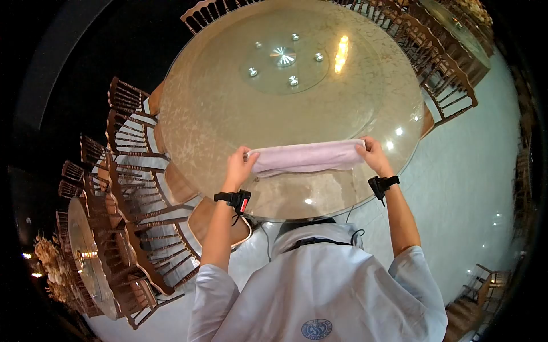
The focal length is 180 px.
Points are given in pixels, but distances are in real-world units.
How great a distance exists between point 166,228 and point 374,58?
85.82 inches

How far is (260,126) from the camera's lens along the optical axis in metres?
0.76

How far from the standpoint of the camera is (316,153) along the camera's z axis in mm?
522

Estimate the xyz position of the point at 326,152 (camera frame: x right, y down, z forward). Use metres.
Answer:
(0.153, -0.036, 0.516)

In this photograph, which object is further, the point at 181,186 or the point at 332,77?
the point at 181,186

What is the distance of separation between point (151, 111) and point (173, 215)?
1.00 metres

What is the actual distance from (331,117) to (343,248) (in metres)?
0.56

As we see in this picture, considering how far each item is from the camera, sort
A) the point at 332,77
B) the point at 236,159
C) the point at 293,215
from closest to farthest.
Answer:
the point at 236,159, the point at 293,215, the point at 332,77

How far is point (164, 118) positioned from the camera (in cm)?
84.7

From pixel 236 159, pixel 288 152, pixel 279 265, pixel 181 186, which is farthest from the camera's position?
pixel 181 186

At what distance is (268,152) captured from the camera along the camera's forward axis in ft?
1.72

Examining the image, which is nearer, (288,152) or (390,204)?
(390,204)

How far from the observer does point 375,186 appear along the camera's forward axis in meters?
0.47

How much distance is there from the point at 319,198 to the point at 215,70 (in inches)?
33.22

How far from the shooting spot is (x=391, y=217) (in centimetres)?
36.9

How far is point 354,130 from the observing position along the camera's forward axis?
0.72 metres

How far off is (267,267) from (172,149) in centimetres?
73.2

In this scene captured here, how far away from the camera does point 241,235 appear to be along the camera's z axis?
968 mm

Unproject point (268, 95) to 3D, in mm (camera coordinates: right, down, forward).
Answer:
(-37, -331, 797)

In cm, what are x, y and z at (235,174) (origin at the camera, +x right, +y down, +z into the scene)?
(-10.5, 2.7, 45.1)

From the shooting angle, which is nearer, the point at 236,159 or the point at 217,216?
the point at 217,216

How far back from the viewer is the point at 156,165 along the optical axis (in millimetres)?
1569

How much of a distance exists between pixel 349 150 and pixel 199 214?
0.94 meters
